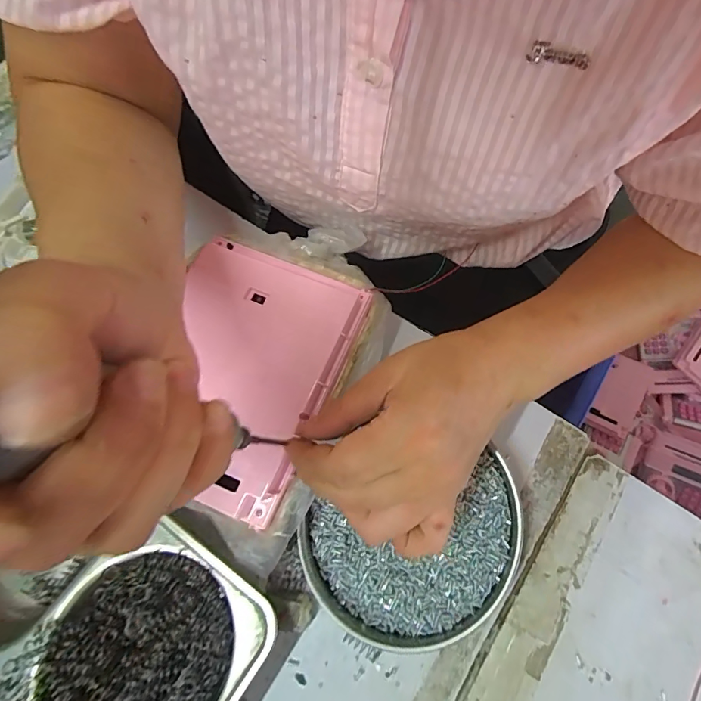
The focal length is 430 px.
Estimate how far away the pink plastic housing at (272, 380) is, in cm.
28.2
